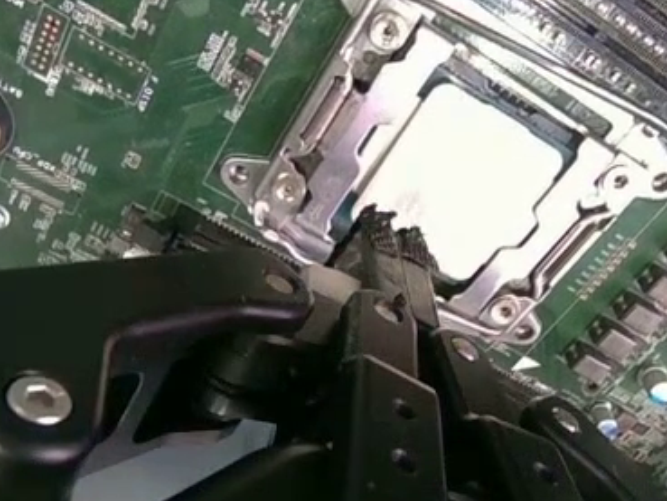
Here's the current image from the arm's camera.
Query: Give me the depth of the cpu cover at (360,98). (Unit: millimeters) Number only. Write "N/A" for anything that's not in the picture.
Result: 171
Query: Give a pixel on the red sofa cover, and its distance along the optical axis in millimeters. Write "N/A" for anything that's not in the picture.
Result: N/A
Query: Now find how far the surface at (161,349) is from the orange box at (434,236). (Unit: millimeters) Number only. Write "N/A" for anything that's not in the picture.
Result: N/A
